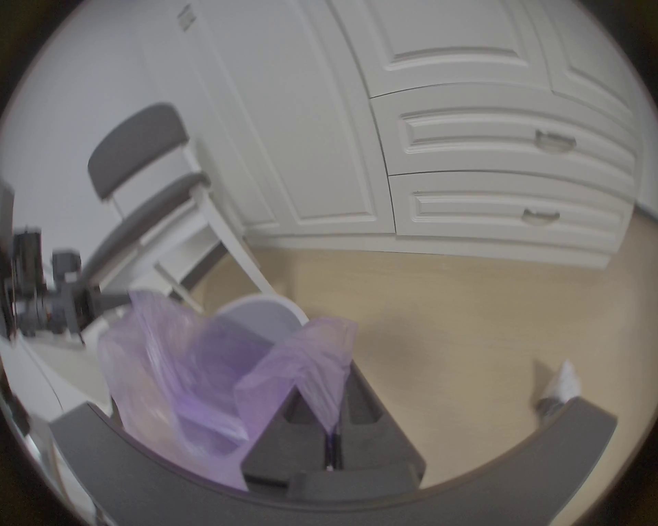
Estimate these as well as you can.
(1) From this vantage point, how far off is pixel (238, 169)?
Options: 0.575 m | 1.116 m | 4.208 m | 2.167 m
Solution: 0.575 m
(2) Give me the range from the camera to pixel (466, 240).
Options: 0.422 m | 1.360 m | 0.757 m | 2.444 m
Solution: 0.422 m
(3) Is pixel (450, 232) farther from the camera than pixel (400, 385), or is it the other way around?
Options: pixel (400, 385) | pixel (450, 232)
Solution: pixel (450, 232)
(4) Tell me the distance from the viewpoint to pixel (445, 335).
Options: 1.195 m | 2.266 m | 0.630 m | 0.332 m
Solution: 0.332 m
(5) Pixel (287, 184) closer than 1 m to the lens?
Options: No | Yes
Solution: Yes
